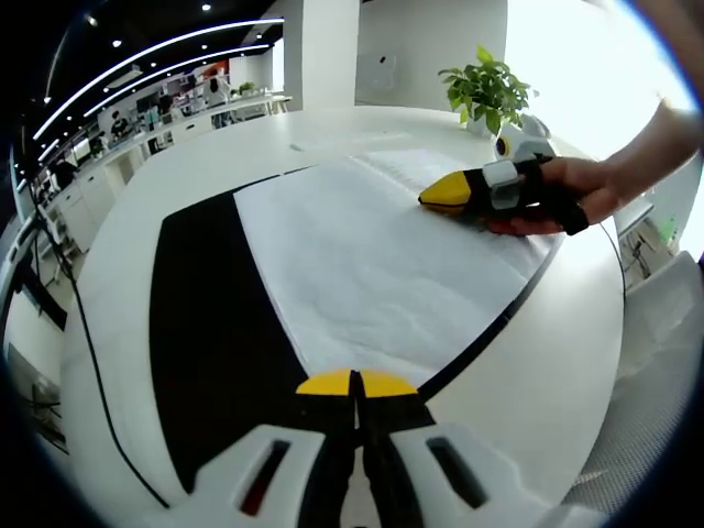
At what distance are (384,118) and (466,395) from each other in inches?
32.96

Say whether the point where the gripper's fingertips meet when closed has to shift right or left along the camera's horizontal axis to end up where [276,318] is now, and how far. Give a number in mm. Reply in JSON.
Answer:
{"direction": "left", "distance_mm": 56}

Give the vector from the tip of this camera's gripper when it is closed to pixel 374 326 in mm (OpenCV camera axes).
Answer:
(9, -19, 28)

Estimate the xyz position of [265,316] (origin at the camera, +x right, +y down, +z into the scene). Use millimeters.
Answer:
(-61, 35, 147)

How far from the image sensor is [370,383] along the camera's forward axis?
3.58 inches

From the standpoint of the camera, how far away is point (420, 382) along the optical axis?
0.384 ft

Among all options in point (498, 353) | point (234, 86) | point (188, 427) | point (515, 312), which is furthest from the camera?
point (234, 86)

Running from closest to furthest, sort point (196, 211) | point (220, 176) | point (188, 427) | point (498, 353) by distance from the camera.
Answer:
point (188, 427) → point (498, 353) → point (196, 211) → point (220, 176)

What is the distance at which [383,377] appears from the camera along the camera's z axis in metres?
0.10

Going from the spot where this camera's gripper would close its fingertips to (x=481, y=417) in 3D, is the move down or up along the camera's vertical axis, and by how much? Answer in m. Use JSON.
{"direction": "down", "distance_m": 0.033}

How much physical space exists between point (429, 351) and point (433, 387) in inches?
0.92

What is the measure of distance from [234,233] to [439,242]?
0.647 feet

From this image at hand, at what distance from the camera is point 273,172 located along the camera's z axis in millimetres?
318

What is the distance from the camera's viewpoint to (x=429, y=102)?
2224 mm

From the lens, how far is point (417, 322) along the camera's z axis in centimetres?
14.5

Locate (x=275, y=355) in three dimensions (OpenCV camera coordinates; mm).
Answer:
(-48, 56, 127)

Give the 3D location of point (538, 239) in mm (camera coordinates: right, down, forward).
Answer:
(216, -29, 208)

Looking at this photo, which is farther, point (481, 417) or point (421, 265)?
point (421, 265)

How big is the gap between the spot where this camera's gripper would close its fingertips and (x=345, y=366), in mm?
12

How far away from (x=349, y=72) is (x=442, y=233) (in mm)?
3069

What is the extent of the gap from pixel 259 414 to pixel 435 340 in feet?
0.38

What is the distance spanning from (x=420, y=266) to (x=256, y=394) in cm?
14.8

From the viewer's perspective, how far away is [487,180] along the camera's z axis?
17.1 cm

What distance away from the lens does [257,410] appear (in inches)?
4.00

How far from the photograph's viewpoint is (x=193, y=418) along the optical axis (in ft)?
0.29

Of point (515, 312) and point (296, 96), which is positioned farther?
point (296, 96)

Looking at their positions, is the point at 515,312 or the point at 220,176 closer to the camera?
the point at 515,312
